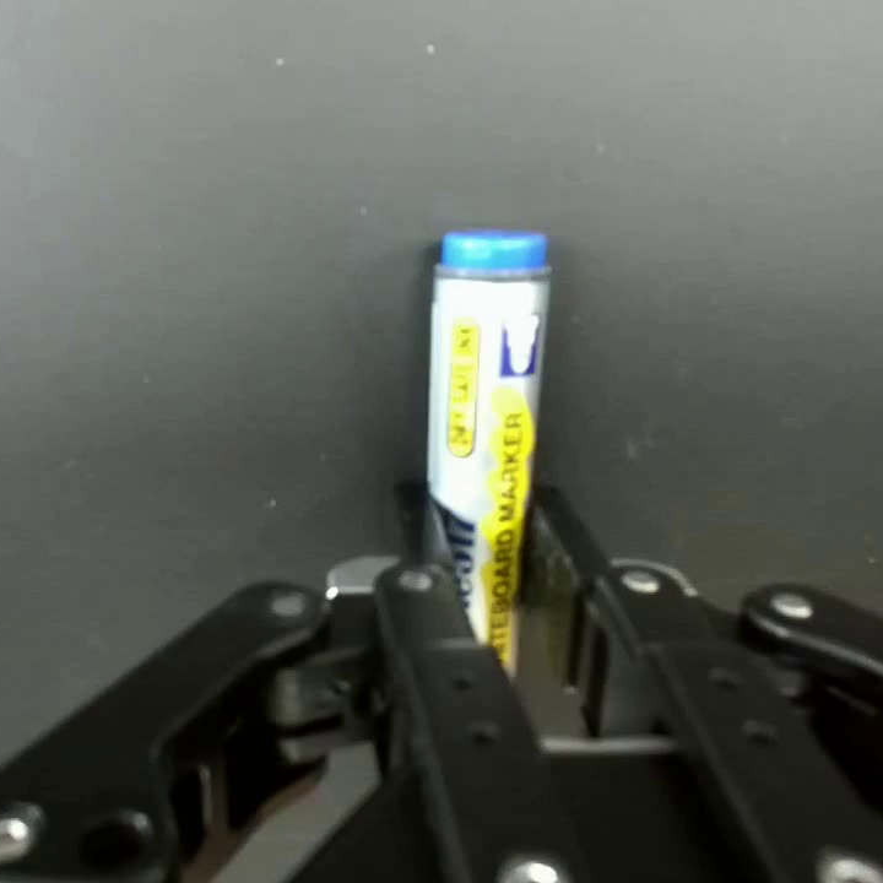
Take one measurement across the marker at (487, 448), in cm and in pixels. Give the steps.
Real size: about 1.8 cm
Opposite edges: (429, 443), (533, 452)
Apparent size = sqrt((533 - 429)^2 + (452 - 443)^2) = 104 px
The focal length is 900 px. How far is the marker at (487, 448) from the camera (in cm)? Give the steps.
Depth = focal length * real size / apparent size = 900 * 1.8 / 104 = 15.6 cm
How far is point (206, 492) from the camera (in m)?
0.173
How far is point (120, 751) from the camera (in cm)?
9.3
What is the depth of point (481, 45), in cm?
14.9
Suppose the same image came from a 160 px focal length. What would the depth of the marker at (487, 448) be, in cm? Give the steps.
Depth = focal length * real size / apparent size = 160 * 1.8 / 104 = 2.8 cm
